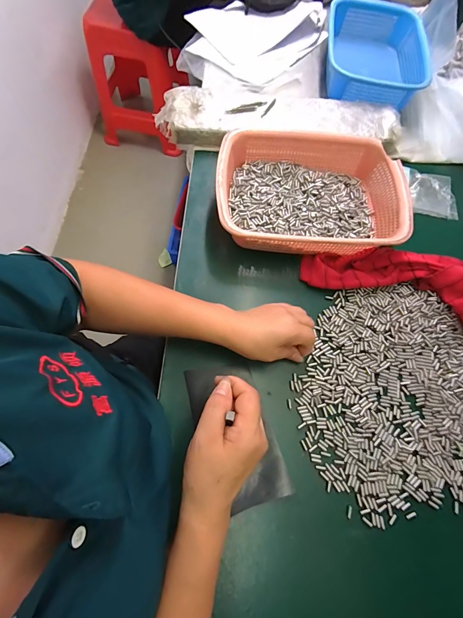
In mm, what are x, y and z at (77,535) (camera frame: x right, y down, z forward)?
(-95, 140, 185)

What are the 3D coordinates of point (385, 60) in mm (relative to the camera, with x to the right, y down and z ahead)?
(381, -612, 734)

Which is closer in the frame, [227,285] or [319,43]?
[227,285]

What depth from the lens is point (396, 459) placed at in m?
0.391

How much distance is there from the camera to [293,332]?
0.376 metres

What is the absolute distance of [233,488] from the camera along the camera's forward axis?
10.51 inches

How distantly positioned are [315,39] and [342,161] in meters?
0.412

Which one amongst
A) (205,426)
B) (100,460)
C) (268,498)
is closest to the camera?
(100,460)

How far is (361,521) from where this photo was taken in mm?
367

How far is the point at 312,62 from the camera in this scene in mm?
692

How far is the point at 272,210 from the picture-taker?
48.6 centimetres

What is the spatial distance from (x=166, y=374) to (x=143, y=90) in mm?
1786

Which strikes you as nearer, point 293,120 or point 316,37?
point 293,120

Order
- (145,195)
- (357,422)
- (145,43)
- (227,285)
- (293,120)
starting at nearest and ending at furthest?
(357,422) → (227,285) → (293,120) → (145,43) → (145,195)

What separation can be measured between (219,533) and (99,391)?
0.542ft

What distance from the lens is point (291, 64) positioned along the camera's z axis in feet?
2.217

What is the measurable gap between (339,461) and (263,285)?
0.273 meters

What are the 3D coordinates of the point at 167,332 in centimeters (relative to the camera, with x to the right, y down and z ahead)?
(-8.1, 3.0, 37.6)

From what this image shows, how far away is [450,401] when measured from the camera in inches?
16.57

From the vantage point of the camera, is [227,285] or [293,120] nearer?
[227,285]

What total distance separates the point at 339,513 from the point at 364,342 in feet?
0.743

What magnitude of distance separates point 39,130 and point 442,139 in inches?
48.00

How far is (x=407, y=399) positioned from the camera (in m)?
0.423
